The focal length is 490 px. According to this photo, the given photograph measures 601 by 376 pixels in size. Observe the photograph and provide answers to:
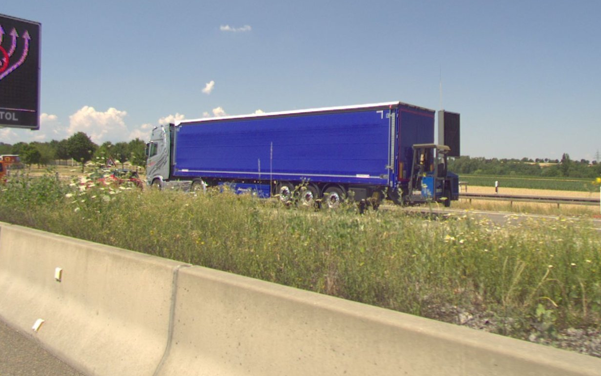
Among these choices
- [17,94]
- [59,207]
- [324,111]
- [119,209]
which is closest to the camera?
[119,209]

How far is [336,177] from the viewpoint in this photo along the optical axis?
17.9m

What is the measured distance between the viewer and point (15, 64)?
11.5 meters

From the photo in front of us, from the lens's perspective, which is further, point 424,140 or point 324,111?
point 324,111

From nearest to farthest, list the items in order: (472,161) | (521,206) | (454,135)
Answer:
(472,161) → (454,135) → (521,206)

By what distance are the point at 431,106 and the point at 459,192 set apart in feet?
9.66

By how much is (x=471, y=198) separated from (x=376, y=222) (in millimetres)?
3098

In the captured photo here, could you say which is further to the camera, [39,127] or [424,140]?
[424,140]

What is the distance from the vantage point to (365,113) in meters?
17.0

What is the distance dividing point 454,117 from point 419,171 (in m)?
3.06

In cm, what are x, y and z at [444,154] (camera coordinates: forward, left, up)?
(1609, -485, 109)

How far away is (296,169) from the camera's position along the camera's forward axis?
19.4m

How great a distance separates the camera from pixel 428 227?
1428 centimetres

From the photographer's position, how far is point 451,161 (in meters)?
16.1

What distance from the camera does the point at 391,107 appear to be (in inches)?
641

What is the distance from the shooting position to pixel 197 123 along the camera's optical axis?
2380cm

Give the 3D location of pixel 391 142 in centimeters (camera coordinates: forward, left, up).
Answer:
(1624, -311, 148)

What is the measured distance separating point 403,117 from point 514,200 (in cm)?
889

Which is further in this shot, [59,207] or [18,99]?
[18,99]

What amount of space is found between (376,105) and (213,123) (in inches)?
365

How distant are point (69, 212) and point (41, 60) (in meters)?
5.47

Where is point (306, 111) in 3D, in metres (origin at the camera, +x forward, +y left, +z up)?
(18.95, -0.27, 2.89)

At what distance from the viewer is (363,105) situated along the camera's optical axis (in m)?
17.1
